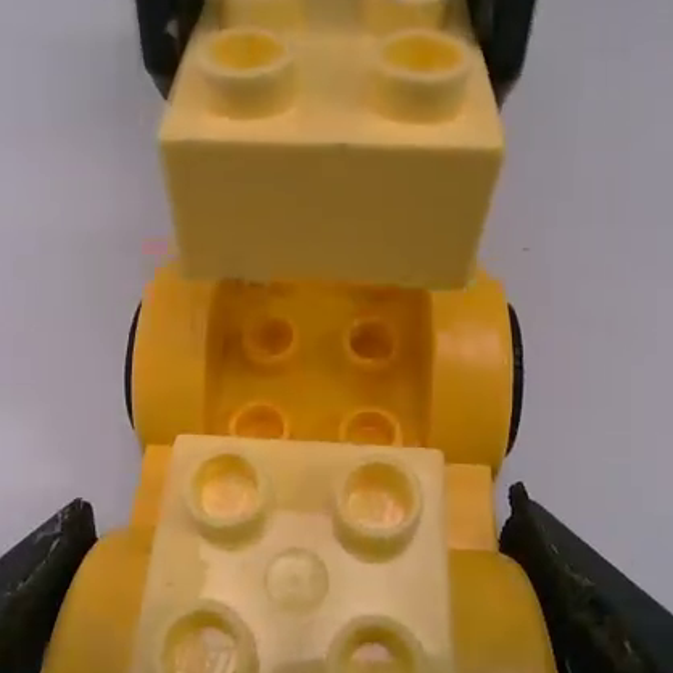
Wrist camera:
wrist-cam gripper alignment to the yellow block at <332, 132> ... Right 0.4 cm / up 6.1 cm
